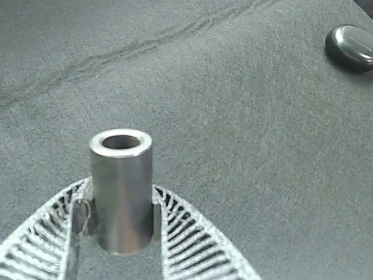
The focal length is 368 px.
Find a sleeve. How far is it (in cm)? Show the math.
Pixel: (119, 184)
Opposite edges: (92, 191), (151, 191)
Size in the image = 151 − 92 = 59 px
Actual size ≈ 2.0 cm
Distance from the camera = focal length × actual size / size in the image = 368 × 2.0 / 59 = 12.5 cm
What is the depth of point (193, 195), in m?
0.276
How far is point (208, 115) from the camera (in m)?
0.318
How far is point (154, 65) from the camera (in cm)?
33.6
